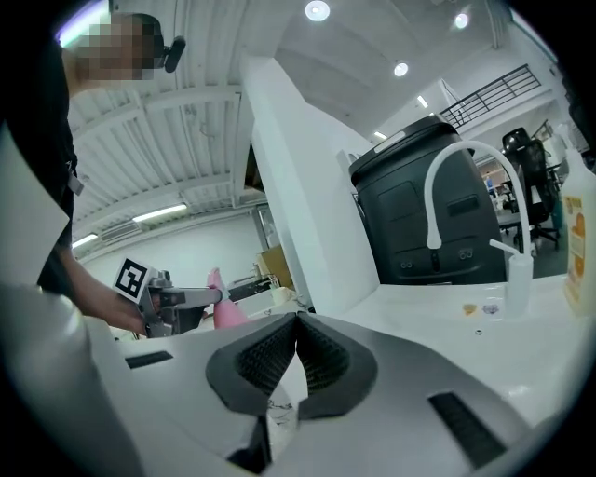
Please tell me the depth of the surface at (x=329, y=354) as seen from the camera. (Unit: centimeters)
6.5 cm
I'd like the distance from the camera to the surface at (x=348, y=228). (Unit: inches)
20.6 in
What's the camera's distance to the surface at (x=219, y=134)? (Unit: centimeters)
155.2 cm
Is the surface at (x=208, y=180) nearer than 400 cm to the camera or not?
Yes
